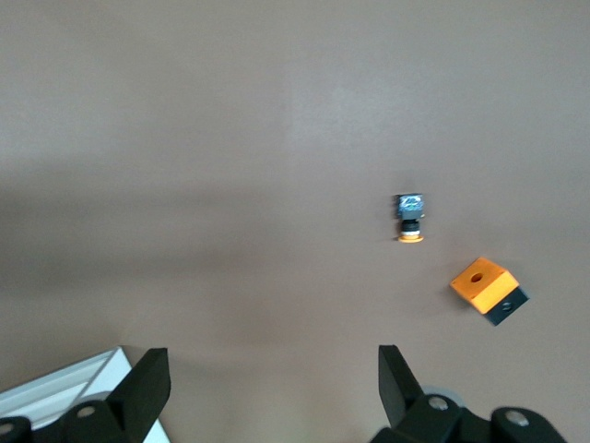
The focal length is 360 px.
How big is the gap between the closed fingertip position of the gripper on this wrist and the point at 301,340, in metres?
0.493

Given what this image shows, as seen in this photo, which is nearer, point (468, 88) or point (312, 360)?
point (468, 88)

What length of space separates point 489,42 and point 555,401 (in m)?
0.670

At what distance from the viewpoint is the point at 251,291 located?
610 millimetres

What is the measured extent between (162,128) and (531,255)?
65.5cm

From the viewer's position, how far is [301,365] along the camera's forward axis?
0.643 m

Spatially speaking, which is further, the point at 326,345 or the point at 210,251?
the point at 326,345

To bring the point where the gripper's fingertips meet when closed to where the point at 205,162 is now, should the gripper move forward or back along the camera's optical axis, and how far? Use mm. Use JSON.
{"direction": "forward", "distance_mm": 399}

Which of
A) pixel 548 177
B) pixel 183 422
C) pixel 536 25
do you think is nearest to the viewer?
pixel 536 25

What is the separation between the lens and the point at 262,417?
2.170 feet

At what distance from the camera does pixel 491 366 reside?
66.3cm

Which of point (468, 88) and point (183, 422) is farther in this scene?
point (183, 422)

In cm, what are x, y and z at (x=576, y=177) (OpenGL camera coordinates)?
(47.2, 7.6, -59.6)

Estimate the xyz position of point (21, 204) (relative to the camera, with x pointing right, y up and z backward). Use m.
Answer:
(-0.438, 0.029, -0.562)

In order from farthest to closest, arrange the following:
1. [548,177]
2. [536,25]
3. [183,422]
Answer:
[183,422], [548,177], [536,25]

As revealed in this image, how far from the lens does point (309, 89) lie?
54.8 centimetres

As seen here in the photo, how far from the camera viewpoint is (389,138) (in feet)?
1.868

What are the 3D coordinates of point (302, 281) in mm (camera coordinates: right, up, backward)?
(10, -99, -611)

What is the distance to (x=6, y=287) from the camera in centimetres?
58.7

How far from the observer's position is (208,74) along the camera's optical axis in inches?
21.12

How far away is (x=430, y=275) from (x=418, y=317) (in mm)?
79

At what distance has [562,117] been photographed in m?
0.574

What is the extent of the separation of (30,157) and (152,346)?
364 mm

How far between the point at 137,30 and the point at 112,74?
74 mm

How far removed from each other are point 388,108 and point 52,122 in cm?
51.9

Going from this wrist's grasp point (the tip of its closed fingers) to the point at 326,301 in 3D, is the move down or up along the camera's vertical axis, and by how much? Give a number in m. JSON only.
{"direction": "down", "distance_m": 0.076}

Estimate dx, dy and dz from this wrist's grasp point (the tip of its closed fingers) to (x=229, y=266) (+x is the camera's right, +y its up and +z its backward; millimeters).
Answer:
(-103, -13, -435)
